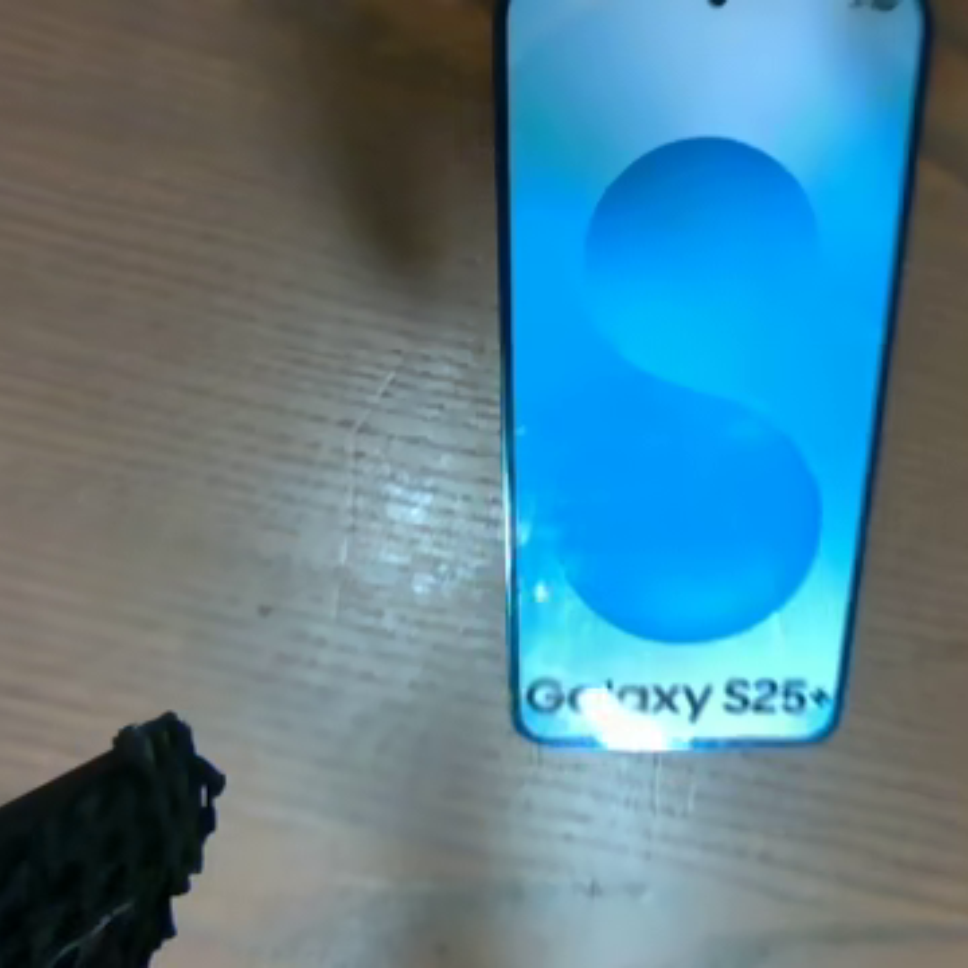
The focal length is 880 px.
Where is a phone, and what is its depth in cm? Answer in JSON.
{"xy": [711, 116], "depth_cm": 15.4}
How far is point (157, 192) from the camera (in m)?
0.160
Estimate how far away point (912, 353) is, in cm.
17.8
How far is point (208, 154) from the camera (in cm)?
15.8
